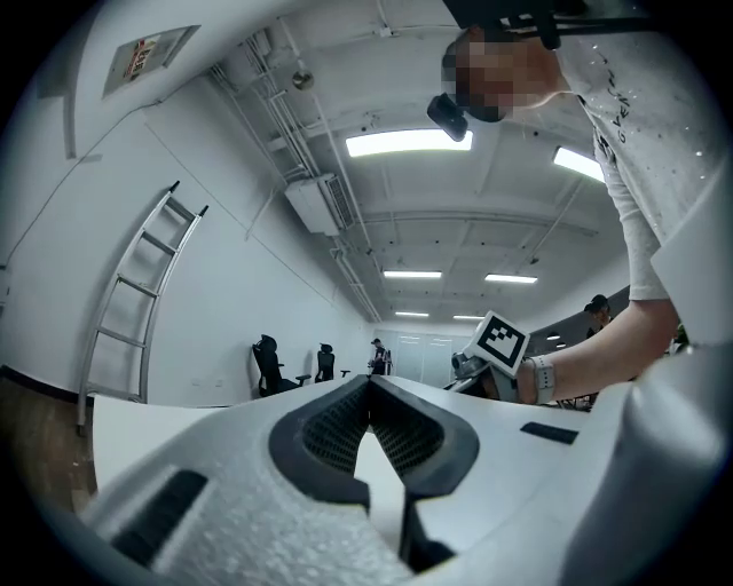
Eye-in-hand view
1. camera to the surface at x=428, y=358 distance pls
Close to 6.02 metres.
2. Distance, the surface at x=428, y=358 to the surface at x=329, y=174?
That's roughly 6.37 metres.
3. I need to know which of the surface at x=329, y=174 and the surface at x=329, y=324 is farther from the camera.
The surface at x=329, y=324 is further.
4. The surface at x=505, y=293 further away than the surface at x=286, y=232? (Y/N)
Y
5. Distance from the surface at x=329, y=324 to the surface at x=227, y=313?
Close to 2.64 metres.
